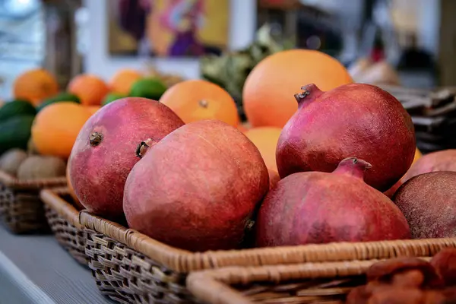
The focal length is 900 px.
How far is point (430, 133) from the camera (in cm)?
88.8
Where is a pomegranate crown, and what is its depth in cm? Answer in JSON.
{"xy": [353, 167], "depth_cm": 59.1}
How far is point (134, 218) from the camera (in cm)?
59.1
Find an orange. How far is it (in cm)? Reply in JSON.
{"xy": [287, 83], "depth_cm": 80.4}
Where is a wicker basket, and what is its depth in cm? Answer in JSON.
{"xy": [65, 222], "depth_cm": 77.7}
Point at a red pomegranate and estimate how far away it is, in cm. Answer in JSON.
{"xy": [327, 209], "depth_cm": 56.1}
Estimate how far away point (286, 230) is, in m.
0.571
